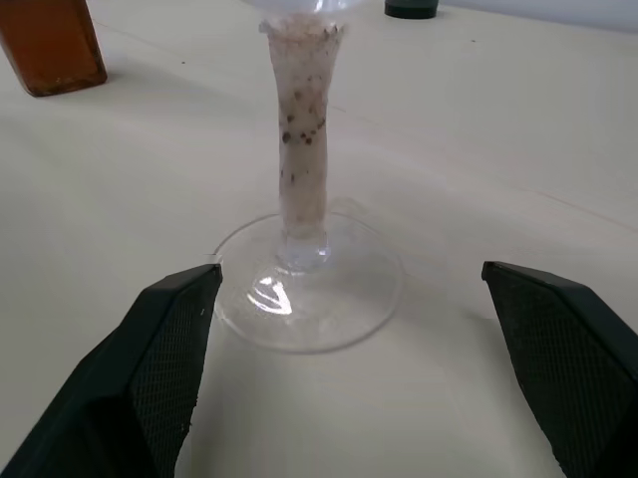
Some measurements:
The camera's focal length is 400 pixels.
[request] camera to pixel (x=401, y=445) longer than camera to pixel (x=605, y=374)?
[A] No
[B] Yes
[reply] B
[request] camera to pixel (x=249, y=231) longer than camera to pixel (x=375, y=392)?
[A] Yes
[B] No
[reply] A
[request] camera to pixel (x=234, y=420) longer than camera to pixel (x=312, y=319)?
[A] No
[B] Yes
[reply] A
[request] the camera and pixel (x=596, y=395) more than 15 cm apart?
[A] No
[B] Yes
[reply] A
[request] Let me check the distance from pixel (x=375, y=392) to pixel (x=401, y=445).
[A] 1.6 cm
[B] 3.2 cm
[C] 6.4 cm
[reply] A
